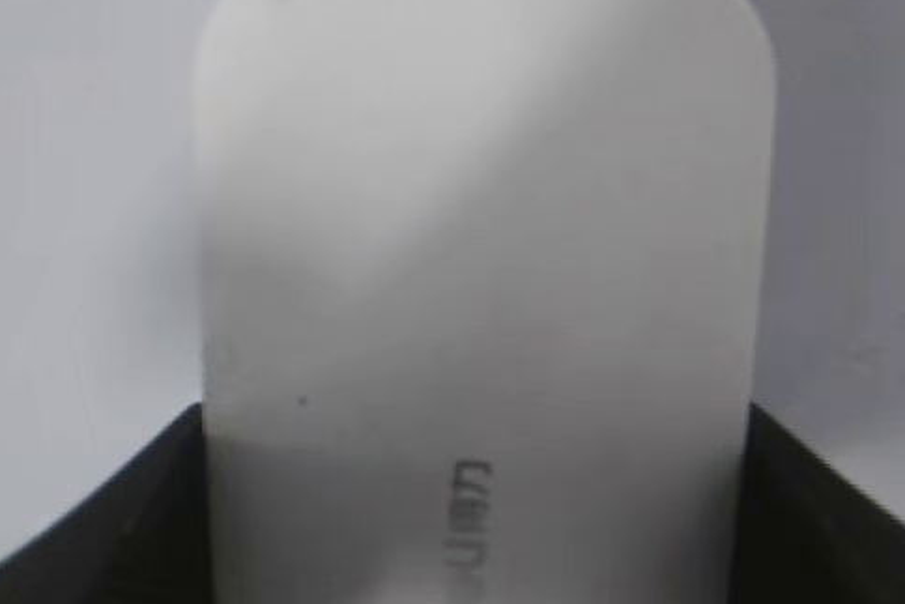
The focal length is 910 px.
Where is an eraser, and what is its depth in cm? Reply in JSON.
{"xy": [483, 266], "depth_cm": 9.4}
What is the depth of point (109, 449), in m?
0.156
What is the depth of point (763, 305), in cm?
13.2
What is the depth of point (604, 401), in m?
0.096
